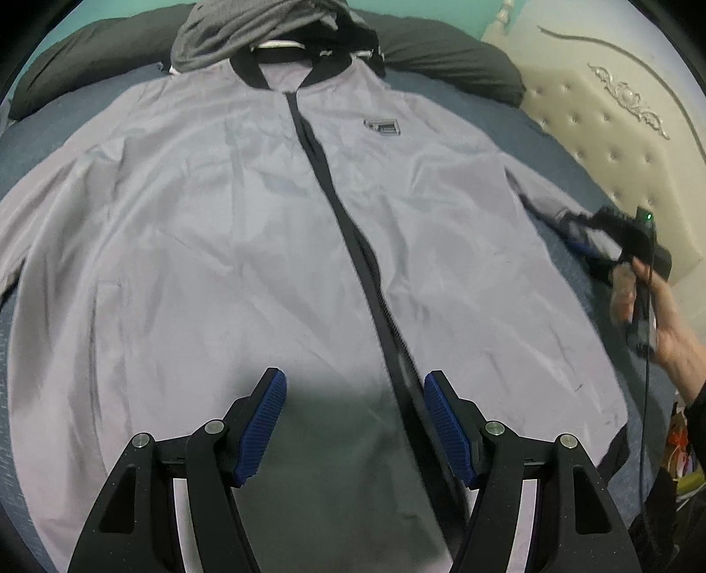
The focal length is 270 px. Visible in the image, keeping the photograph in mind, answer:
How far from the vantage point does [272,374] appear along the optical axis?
4.15 inches

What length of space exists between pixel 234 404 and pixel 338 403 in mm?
57

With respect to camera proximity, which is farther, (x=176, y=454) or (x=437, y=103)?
(x=437, y=103)

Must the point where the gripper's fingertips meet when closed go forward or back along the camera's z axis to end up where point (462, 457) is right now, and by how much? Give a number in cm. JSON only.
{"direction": "back", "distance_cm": 6.5}

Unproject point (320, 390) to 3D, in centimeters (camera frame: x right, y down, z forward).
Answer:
(-1.6, 4.7, 12.9)

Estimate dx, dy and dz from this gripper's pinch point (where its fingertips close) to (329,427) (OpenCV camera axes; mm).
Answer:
(-11, 29, -10)

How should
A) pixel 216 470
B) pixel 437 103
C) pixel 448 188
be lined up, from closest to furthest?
1. pixel 216 470
2. pixel 448 188
3. pixel 437 103

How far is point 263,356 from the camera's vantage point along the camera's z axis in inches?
5.08

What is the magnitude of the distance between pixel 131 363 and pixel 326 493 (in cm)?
11.8

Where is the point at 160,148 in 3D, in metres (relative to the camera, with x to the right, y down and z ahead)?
(-0.173, -0.133, 0.171)

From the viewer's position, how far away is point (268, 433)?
3.48 inches

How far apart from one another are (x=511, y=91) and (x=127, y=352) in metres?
1.229

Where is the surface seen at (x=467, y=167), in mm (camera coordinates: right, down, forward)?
(129, -145, 263)

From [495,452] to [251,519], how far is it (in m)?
0.109

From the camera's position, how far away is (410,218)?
21.0 centimetres

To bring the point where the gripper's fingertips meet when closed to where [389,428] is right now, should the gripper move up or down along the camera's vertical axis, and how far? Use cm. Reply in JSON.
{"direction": "down", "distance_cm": 3.3}

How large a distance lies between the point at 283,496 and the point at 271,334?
83 mm

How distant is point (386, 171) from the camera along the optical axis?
0.238 m

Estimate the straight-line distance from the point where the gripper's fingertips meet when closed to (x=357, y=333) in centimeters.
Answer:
2.3

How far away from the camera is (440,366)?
15.2 cm

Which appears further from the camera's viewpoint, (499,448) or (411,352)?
(411,352)

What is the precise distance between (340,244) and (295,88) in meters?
0.314

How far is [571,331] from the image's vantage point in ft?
0.663

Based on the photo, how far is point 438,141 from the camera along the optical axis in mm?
301

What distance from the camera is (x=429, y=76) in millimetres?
639

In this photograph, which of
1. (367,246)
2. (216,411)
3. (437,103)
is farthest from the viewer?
(437,103)

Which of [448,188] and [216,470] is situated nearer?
[216,470]
